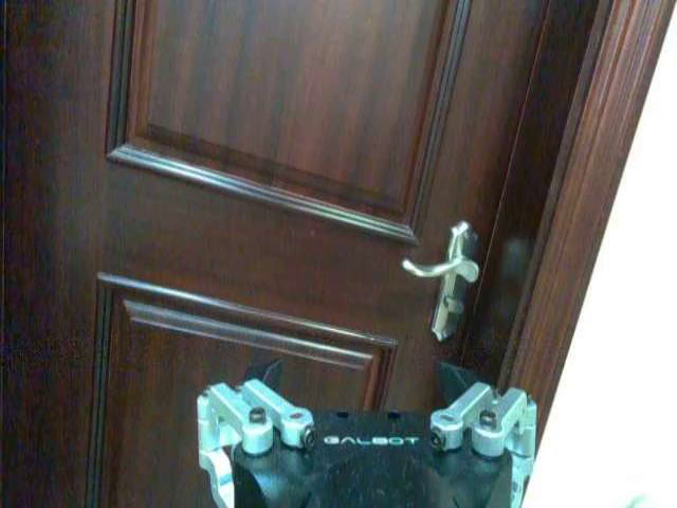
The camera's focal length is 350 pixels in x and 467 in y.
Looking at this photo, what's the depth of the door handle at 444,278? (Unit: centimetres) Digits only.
54.7
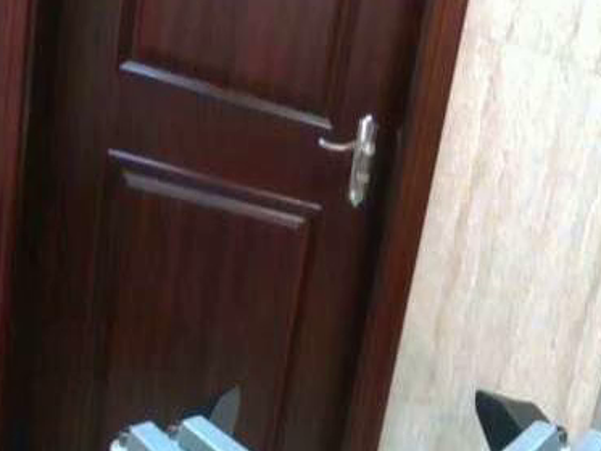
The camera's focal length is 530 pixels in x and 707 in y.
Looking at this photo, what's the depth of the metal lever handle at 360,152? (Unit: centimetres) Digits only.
114.1
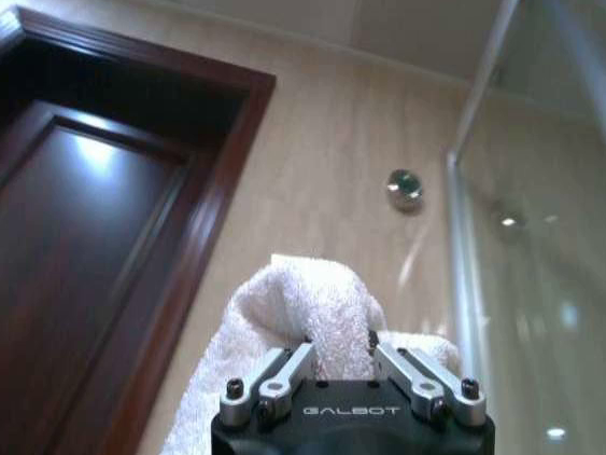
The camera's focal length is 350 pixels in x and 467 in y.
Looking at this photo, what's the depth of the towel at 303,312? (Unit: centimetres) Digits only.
21.1
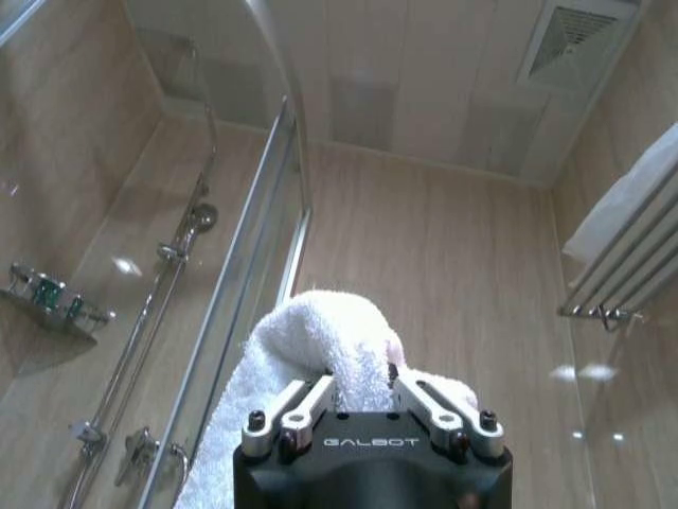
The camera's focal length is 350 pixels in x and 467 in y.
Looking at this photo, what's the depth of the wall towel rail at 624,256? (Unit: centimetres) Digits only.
82.2
